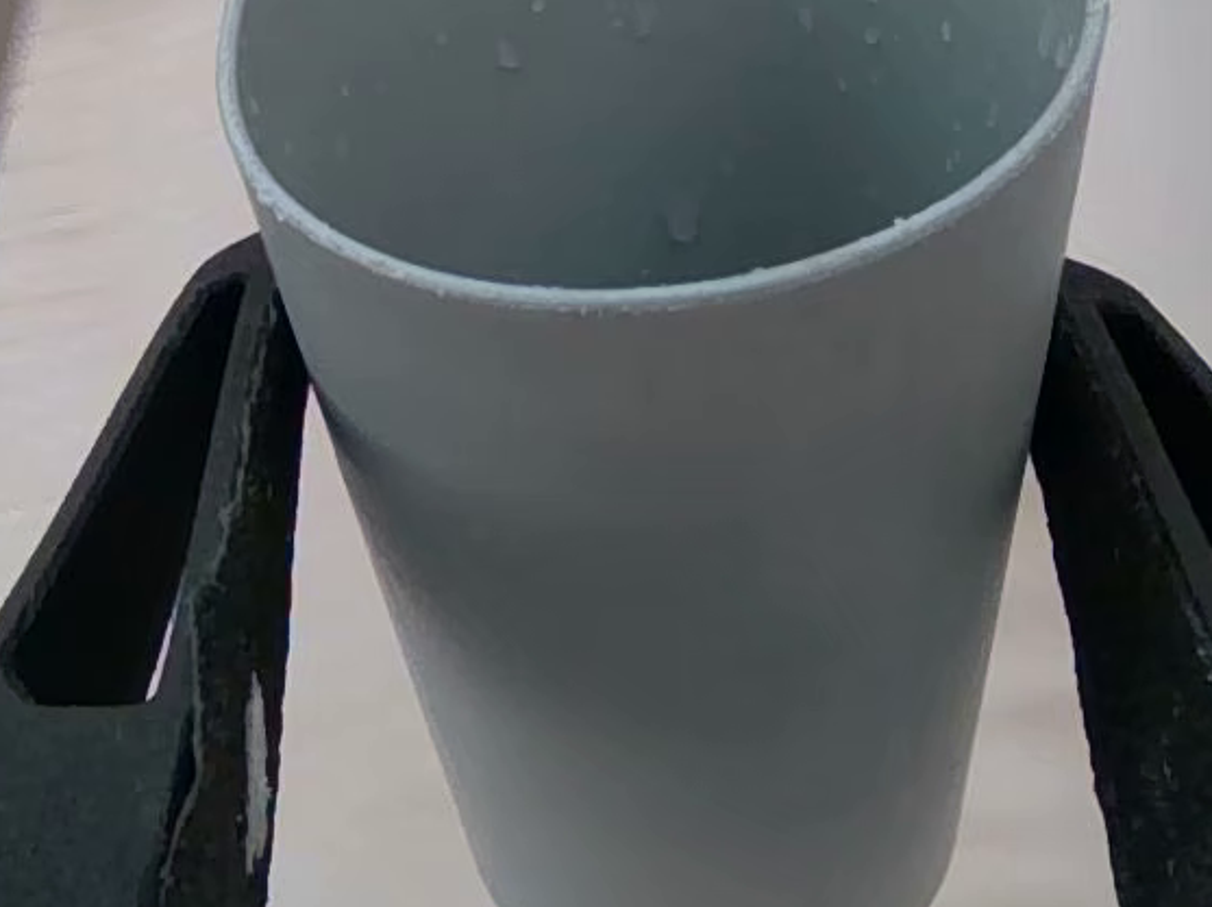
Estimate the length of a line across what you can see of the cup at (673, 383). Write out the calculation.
Real span ≈ 5.4 cm
Opposite edges: (289, 316), (1028, 446)
Apparent span = √((1028 - 289)² + (446 - 316)²) = 750 px
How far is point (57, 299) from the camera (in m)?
0.44
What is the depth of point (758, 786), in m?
0.12
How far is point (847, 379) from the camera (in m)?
0.09
